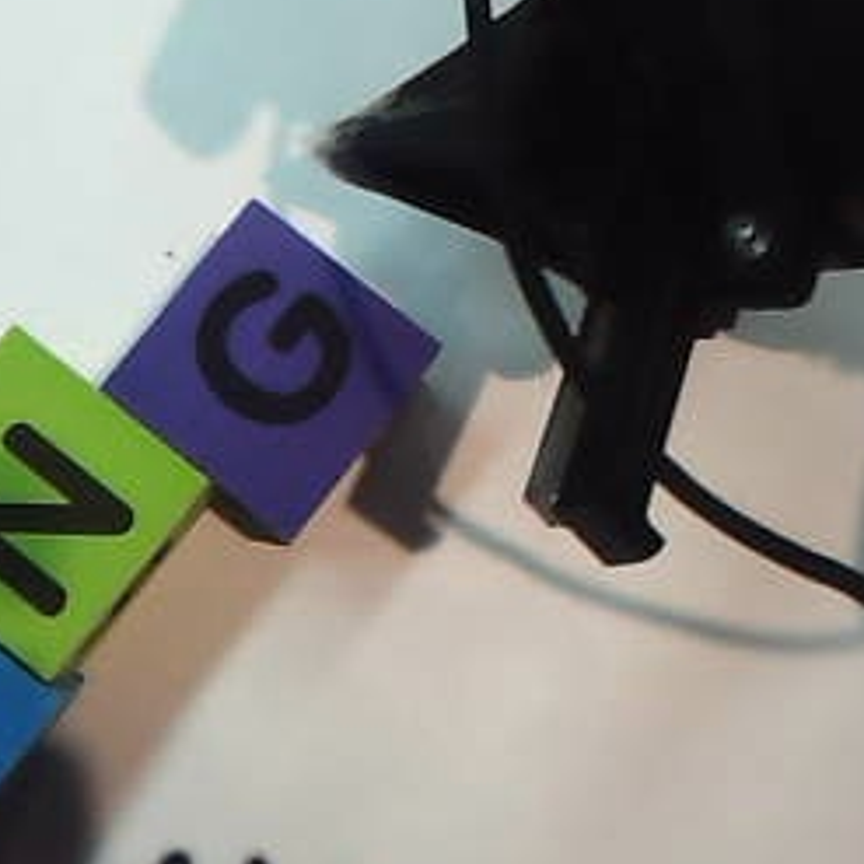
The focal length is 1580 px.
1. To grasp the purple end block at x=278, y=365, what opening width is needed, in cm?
About 4.9 centimetres
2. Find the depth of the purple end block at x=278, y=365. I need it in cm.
About 31.9 centimetres
